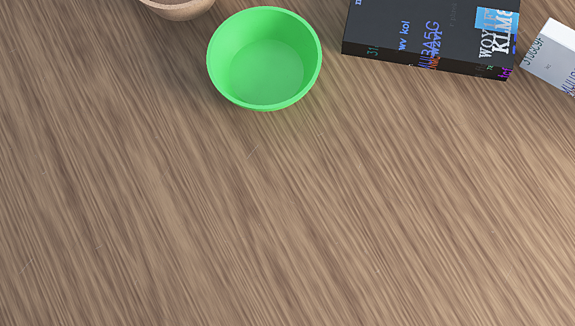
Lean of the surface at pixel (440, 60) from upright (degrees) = 1
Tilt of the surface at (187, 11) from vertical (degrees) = 17
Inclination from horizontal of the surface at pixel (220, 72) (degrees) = 65
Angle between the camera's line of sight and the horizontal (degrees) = 70
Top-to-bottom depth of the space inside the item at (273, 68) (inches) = 0.9
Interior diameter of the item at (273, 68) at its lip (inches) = 2.8
